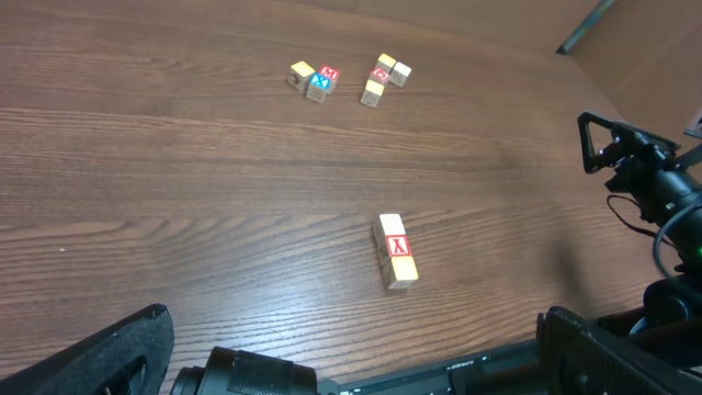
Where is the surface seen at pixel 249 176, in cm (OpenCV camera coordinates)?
(-13.6, -3.0, 47.0)

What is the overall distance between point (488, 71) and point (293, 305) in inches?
29.39

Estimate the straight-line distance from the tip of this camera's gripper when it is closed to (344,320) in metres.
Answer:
0.327

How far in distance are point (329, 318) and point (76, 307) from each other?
24.5 centimetres

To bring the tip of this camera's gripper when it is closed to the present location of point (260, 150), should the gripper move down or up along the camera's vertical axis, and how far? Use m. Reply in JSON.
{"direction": "up", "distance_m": 0.101}

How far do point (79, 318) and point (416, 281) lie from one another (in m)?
0.362

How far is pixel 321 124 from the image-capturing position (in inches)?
22.48

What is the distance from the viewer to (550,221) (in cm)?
62.3

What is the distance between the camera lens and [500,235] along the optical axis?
1.849 feet

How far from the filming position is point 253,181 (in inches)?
18.45

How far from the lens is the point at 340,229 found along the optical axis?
0.471 meters

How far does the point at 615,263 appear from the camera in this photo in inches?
24.30

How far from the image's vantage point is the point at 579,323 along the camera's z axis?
80 millimetres

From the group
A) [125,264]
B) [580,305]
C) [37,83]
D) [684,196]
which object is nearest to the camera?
[125,264]

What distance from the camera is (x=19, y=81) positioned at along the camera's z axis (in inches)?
17.22

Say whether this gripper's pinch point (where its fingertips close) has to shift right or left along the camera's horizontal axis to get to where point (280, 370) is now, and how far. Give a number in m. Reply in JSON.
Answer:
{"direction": "left", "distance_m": 0.042}

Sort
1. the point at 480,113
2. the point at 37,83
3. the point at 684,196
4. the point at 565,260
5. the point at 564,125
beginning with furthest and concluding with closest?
the point at 564,125, the point at 480,113, the point at 565,260, the point at 37,83, the point at 684,196

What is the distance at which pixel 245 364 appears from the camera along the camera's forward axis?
20.7 cm

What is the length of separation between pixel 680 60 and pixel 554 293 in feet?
2.485

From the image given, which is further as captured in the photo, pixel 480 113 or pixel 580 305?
pixel 480 113

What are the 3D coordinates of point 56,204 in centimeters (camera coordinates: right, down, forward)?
(-31.3, 0.6, 37.2)

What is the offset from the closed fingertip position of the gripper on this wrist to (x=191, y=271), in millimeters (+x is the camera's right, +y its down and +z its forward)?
(-171, 44, 284)

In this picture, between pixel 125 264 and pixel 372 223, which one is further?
pixel 372 223

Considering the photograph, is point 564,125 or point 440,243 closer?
point 440,243

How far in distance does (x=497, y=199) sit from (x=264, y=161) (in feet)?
1.279

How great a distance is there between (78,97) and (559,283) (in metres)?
0.727

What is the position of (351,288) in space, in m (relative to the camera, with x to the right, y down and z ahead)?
(-0.001, 0.108, 0.430)
